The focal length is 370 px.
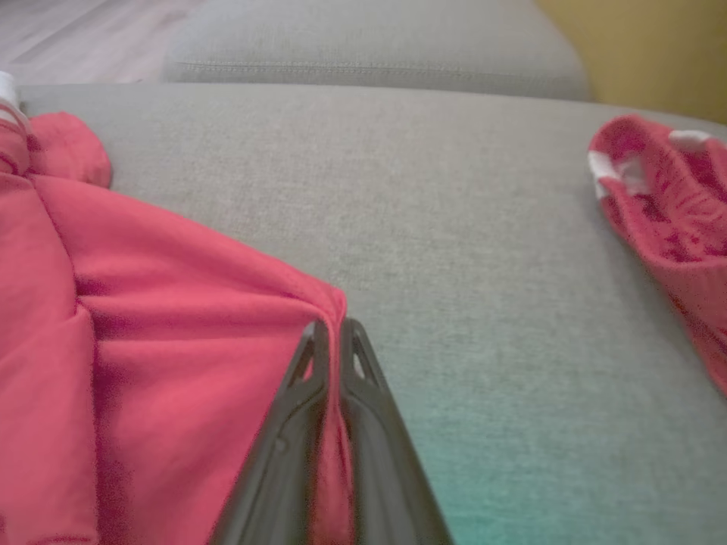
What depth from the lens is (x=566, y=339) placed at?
14.9 cm

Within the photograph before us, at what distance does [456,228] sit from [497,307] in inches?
1.83

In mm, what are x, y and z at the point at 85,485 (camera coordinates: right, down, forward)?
(-67, 51, 79)

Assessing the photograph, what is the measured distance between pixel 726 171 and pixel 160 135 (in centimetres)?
28.4

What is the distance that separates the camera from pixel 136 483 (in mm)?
92

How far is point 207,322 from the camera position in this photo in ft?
0.403

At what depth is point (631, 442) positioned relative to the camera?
126 millimetres

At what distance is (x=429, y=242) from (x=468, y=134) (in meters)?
0.113

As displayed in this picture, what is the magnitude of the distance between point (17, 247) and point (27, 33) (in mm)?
2114

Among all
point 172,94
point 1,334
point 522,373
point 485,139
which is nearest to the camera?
point 1,334

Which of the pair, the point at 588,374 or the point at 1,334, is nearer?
the point at 1,334

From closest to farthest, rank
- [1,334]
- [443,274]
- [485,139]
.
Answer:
1. [1,334]
2. [443,274]
3. [485,139]

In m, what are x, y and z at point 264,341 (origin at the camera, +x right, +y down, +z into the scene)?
(-0.033, 0.023, 0.120)

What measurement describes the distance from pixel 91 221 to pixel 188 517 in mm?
115

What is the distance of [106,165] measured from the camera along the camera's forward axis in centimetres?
18.8

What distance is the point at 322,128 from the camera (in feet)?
0.797

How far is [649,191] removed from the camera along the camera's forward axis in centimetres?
18.5

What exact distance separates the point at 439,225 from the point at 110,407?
0.153 meters

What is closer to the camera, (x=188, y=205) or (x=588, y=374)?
(x=588, y=374)

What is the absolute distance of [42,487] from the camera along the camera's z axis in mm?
74

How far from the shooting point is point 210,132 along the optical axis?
0.754 feet

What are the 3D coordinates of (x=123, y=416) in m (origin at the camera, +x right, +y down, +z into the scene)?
(-0.072, 0.043, 0.102)

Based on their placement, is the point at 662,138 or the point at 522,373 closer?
the point at 522,373
